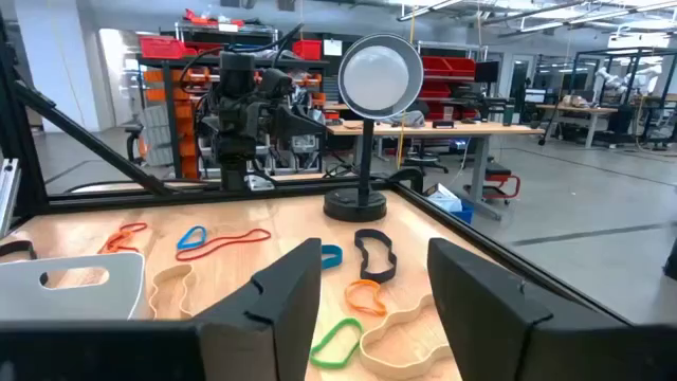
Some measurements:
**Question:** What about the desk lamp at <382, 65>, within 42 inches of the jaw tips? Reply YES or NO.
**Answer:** YES

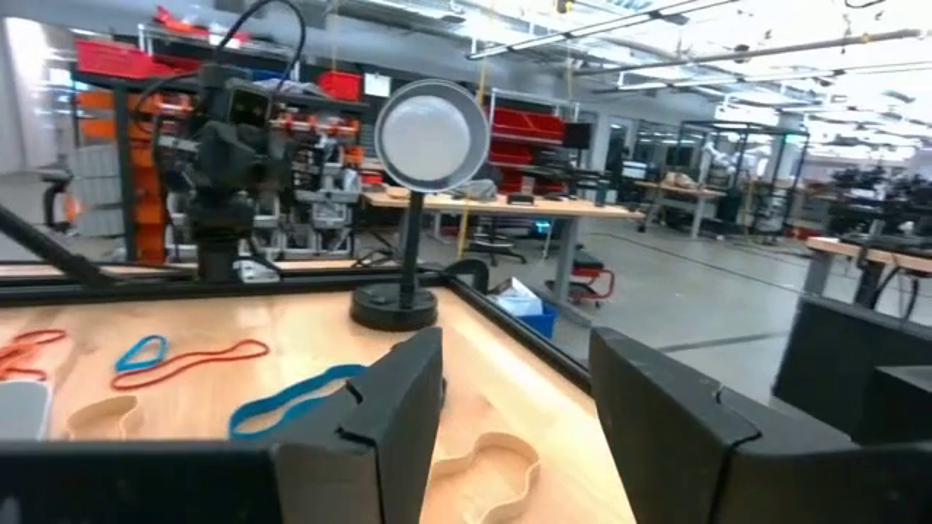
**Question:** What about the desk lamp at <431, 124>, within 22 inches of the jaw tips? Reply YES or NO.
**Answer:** YES

